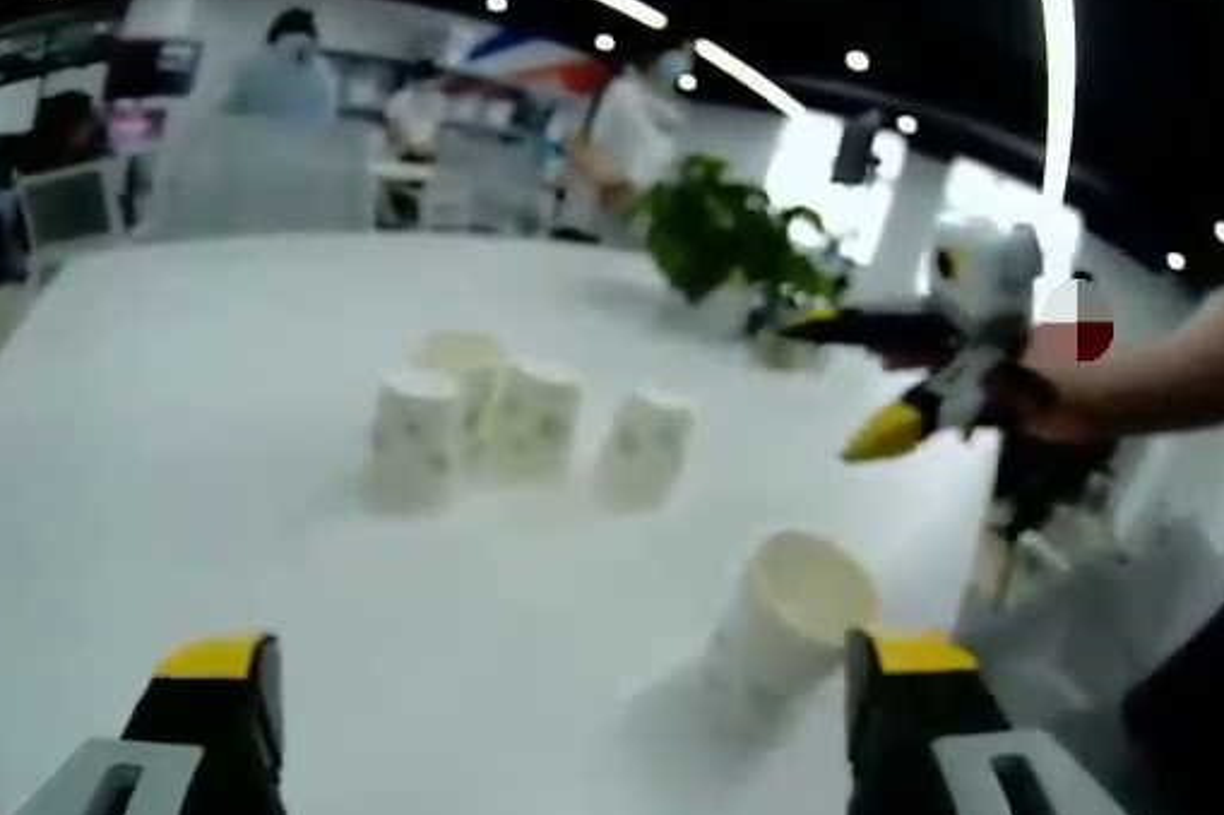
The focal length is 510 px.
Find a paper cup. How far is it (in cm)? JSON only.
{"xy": [414, 436], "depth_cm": 30.1}
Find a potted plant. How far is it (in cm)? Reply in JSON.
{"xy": [720, 239], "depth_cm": 73.6}
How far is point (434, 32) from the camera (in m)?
3.87
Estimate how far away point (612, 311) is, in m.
0.85
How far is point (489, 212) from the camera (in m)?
2.54
